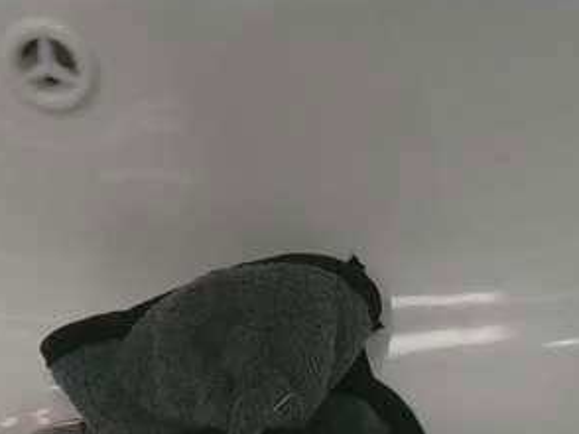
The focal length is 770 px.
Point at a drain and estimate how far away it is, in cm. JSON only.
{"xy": [50, 70], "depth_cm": 22.9}
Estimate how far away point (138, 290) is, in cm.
26.6
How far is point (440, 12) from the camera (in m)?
0.198
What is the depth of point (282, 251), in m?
0.248
